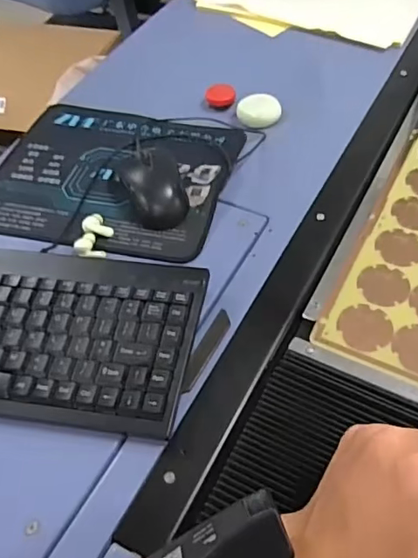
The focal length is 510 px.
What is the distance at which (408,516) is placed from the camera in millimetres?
238

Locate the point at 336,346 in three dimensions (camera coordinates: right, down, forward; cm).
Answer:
(10.4, 5.5, 40.8)

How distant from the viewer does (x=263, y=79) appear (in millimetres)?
676

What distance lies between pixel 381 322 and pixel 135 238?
243mm

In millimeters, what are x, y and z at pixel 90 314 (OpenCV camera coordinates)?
(-96, 29, 424)

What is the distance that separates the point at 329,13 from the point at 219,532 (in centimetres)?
70.3

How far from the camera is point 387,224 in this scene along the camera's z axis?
0.480 metres

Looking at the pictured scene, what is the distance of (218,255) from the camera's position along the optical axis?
47.9 centimetres

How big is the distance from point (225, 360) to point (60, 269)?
0.165 meters

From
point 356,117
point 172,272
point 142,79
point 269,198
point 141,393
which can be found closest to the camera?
point 141,393

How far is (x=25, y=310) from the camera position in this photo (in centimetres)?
43.2

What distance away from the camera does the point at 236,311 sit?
0.439 meters

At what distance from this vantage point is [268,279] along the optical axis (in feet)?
1.500

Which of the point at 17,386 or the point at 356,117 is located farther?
the point at 356,117

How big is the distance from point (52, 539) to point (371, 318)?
288 millimetres

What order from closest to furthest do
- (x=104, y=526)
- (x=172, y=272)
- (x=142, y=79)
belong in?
(x=104, y=526) → (x=172, y=272) → (x=142, y=79)

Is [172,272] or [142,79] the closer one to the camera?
[172,272]

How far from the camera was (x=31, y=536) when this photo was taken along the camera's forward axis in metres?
0.349

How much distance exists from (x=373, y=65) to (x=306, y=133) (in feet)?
0.521

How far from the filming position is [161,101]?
2.232 feet

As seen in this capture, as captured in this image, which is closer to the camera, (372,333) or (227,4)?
(372,333)

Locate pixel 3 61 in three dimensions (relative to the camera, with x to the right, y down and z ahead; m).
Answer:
(-0.539, -0.570, 1.405)

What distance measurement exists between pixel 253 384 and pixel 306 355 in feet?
0.161
